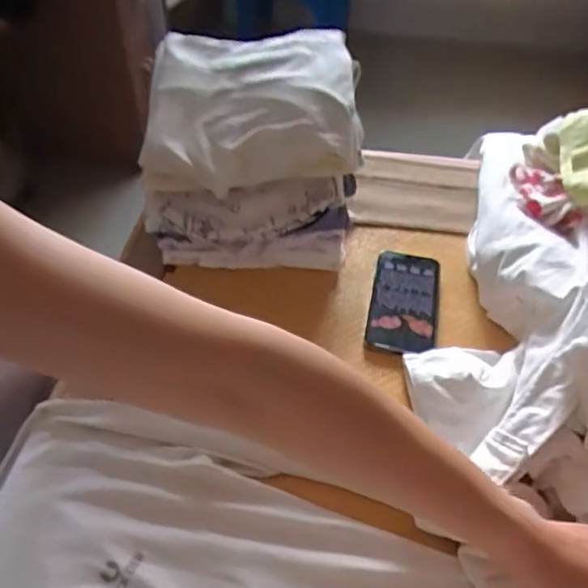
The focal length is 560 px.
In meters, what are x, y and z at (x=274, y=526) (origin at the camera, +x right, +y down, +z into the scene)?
(-0.016, 0.184, 0.442)

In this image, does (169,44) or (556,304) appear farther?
(169,44)

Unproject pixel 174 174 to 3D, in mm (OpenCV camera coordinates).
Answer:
(-121, -121, 563)

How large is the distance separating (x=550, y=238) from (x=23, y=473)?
1.811 feet

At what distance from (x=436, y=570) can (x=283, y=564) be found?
11.6 cm

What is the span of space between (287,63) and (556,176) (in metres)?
0.33

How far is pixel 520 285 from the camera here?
21.61 inches

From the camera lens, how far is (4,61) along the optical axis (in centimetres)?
105.5

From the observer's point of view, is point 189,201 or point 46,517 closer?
point 46,517

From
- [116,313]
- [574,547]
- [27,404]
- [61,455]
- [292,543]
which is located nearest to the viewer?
[116,313]

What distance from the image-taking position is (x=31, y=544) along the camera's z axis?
0.43 meters

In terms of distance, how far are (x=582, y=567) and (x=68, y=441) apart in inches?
15.87

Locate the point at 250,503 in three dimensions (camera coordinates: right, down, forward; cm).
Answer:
(-3.5, 17.0, 45.3)

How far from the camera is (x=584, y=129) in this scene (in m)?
0.66

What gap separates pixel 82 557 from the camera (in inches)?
16.66

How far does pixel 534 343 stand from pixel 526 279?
6.4 centimetres

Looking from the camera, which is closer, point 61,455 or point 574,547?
point 574,547

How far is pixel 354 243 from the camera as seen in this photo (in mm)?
700

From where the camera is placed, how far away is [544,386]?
45.7 cm

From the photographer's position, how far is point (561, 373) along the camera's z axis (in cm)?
44.9

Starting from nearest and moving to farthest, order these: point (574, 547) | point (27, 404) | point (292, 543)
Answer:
point (574, 547)
point (292, 543)
point (27, 404)

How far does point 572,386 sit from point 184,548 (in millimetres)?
329

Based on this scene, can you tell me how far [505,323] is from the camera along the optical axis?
2.000ft
